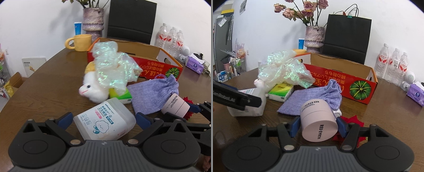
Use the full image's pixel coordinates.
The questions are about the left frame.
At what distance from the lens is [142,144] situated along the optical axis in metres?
0.058

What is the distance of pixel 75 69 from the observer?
0.328 metres

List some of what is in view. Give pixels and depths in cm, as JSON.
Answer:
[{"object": "cotton-bud box", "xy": [105, 121], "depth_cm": 12.9}, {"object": "white plush", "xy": [92, 91], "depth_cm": 19.0}, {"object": "shiny wrapper", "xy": [113, 66], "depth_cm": 17.8}, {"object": "table", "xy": [43, 92], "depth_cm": 23.2}]

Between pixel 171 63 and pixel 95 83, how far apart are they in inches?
13.26

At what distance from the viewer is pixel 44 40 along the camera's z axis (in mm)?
666

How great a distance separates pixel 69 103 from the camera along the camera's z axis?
0.214 meters

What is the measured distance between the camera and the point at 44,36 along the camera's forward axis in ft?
2.117

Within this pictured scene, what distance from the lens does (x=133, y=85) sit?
257mm

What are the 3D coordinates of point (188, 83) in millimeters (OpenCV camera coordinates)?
(375, -23, 320)

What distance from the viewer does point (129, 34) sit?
1.560ft

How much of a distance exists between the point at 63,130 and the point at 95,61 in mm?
133

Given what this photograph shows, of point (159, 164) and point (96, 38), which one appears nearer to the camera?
point (159, 164)

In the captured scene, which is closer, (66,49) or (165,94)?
(165,94)

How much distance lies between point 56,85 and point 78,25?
0.450 metres

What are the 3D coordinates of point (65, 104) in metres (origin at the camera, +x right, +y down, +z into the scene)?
(-0.088, 0.034, 0.210)

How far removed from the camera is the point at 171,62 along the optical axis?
1.084 feet

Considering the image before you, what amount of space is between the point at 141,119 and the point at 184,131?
6.3 centimetres

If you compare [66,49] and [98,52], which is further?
[66,49]
